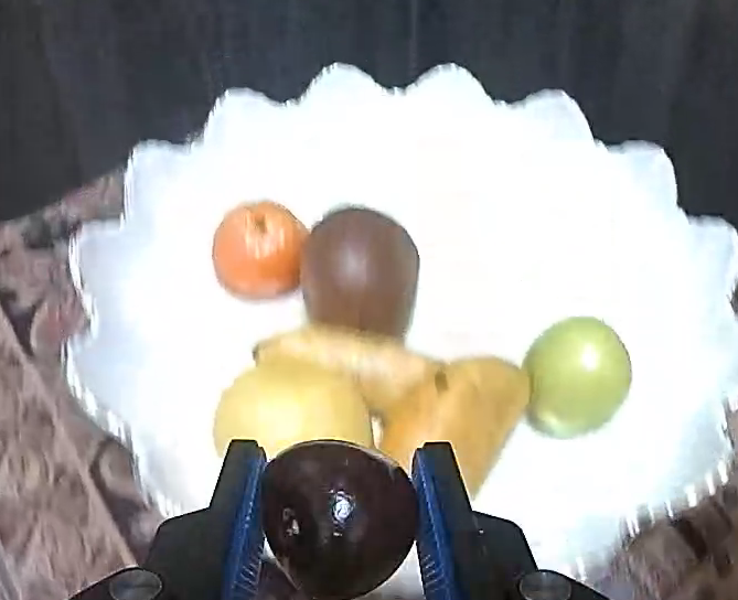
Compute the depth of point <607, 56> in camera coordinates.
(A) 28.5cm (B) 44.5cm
B
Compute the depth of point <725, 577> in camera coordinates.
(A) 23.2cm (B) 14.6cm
A
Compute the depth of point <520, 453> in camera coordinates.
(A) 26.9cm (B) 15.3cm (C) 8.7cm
A
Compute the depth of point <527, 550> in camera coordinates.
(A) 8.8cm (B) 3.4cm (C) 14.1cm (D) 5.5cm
A
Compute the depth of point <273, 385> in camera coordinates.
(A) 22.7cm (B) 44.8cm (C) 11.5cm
A
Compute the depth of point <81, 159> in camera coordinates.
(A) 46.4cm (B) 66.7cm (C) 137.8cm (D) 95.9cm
A
